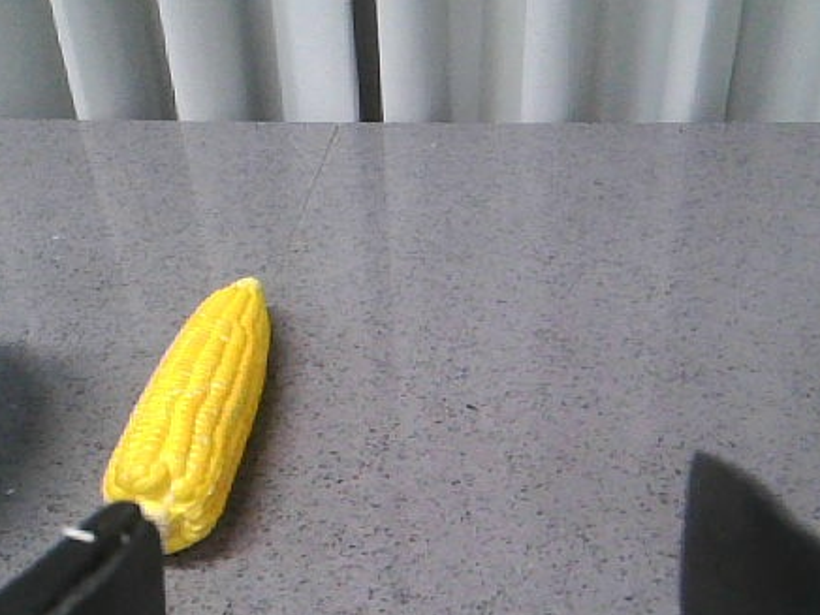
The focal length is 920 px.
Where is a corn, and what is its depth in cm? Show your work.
Position in the image: (175, 459)
Endpoints: (147, 385), (249, 434)
Span in pixels = √((249 - 147)² + (434 - 385)²) = 113 px
True span ≈ 4.8 cm
Distance = focal length × true span / span in pixels = 920 × 4.8 / 113 = 39.1 cm
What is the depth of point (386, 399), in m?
0.454
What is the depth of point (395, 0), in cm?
70.5
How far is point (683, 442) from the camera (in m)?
0.422
